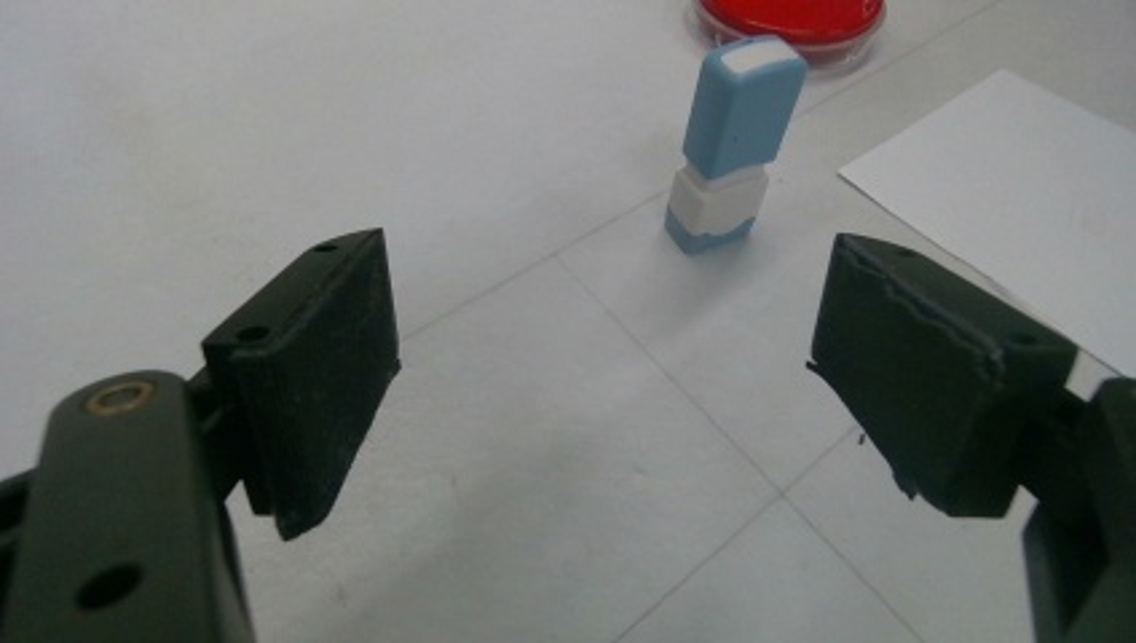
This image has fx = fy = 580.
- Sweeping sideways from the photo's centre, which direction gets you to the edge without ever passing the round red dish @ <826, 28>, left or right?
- Left
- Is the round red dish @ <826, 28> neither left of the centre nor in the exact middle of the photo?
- Yes
